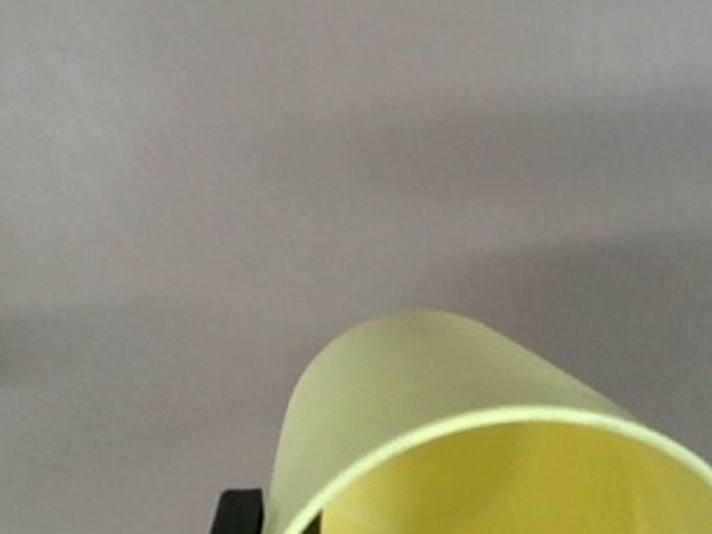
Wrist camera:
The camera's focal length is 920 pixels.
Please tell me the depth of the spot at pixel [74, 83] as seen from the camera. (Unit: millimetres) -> About 314 mm.
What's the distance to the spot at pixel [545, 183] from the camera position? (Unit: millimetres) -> About 332 mm.
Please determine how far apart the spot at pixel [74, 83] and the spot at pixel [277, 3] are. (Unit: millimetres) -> About 76 mm.
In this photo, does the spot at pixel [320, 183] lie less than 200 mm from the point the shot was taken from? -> Nope.
